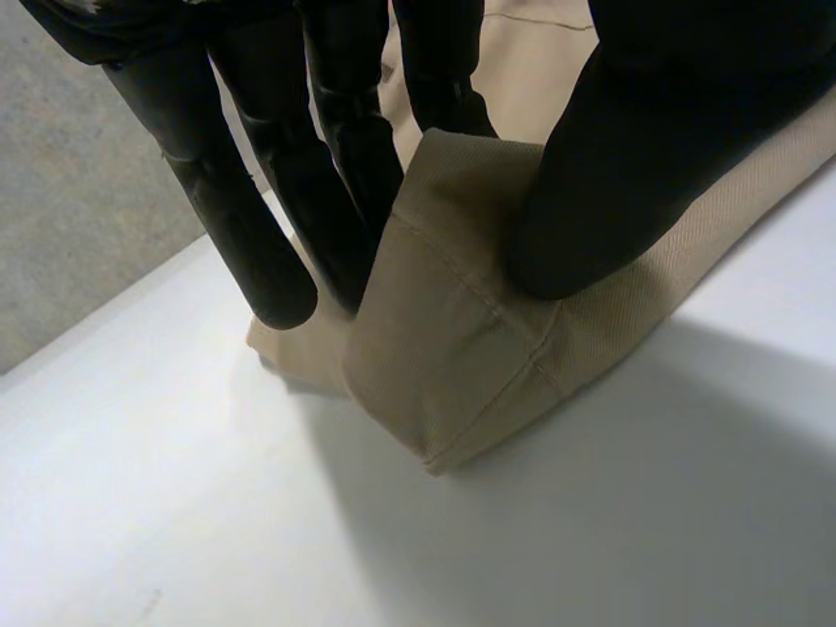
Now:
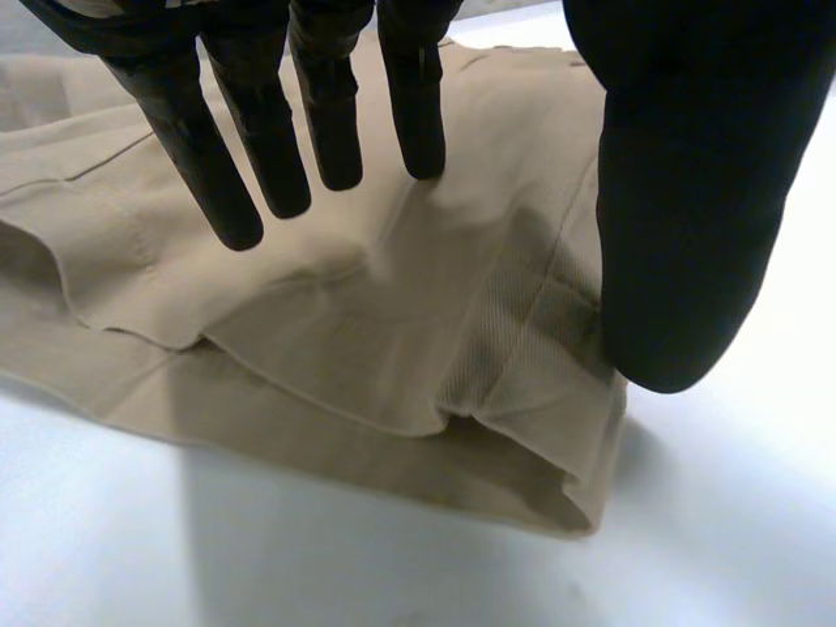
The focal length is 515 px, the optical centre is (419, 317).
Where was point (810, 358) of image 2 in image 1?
out of view
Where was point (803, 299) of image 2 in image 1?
out of view
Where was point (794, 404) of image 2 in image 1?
out of view
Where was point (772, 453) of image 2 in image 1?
out of view
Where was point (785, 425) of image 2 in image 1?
out of view
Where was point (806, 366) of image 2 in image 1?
out of view
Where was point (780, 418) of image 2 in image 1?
out of view
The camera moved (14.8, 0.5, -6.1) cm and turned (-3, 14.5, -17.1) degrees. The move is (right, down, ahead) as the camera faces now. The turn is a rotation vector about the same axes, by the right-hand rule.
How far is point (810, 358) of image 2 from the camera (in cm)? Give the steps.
Same point in image 1: out of view, so can't triangulate
Depth ≈ 19.2 cm
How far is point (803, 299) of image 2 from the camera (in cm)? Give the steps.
Same point in image 1: out of view, so can't triangulate
Depth ≈ 20.9 cm
